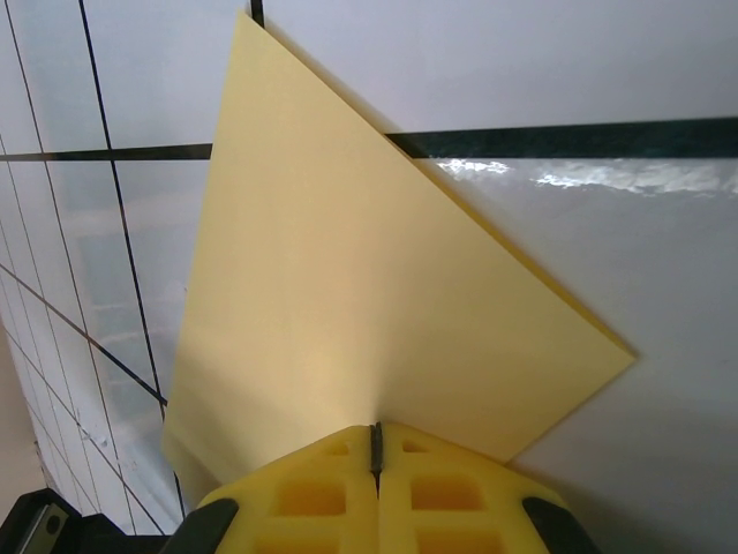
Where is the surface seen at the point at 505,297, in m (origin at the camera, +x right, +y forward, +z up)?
(0.020, 0.067, -0.002)

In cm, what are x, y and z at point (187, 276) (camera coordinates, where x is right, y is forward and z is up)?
(-5.7, 14.3, 0.2)

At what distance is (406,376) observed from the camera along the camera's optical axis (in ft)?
0.28

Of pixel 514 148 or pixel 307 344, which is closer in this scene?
pixel 514 148

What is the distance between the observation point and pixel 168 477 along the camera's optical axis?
0.21m

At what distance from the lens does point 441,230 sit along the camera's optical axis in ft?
0.24

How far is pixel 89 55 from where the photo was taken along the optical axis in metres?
0.15

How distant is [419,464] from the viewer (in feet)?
0.24

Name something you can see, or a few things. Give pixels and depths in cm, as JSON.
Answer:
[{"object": "table", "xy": [555, 70], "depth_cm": 5.5}]

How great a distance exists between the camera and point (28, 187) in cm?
27.3

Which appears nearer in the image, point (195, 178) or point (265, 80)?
point (265, 80)

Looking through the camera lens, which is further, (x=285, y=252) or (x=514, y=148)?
(x=285, y=252)

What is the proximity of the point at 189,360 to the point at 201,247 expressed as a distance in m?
0.05

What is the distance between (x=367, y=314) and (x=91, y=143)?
0.15 m

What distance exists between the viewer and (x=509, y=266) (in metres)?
0.07

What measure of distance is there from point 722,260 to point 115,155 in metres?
0.17

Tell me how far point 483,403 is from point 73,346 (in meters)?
0.31

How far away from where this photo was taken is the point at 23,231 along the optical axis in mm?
317
